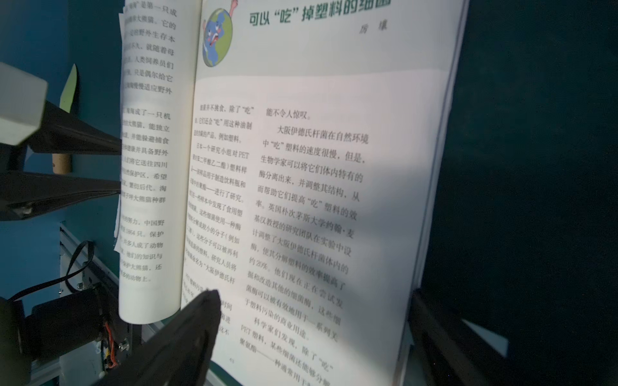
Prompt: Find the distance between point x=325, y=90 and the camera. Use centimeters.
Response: 11.0

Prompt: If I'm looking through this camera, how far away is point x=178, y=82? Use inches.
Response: 6.5

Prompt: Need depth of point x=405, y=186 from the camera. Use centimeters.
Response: 9.5

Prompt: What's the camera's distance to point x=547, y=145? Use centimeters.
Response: 7.3

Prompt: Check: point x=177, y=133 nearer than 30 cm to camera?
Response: Yes.

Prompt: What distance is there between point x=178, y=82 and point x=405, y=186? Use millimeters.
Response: 174

